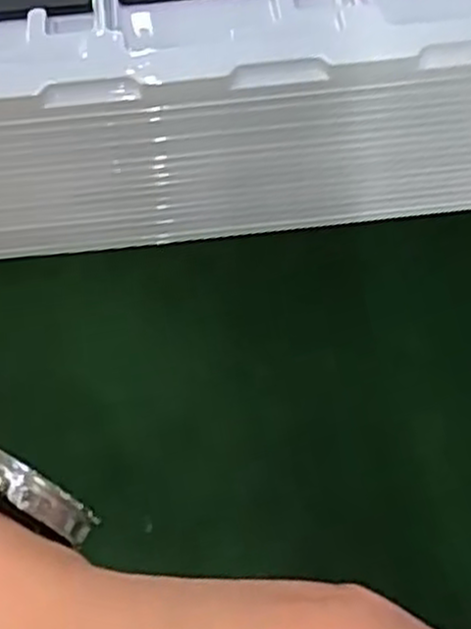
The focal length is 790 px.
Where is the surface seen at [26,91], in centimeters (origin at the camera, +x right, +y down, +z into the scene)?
(-7.7, -8.2, 27.8)

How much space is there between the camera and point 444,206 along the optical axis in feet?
1.23

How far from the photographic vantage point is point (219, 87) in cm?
28.5

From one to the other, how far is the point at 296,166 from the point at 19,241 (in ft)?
0.43

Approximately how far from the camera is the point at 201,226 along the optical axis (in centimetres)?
36.5

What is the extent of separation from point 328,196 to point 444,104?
0.223ft

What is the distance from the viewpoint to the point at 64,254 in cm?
36.9

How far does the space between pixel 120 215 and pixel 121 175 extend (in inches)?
1.18

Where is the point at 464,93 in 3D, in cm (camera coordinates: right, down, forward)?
(9.0, -8.7, 30.6)

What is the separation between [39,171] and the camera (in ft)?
1.04

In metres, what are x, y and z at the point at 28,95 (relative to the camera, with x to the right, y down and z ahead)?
(-0.075, -0.080, 0.277)

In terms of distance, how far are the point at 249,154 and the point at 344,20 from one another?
2.58 inches

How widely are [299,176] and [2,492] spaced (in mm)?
183

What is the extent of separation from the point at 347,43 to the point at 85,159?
112 mm

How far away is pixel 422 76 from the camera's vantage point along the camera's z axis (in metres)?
0.29

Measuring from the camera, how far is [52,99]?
0.915 feet

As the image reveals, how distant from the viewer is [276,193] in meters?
0.35

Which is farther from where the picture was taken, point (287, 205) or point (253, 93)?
point (287, 205)

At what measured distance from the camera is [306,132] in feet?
1.03
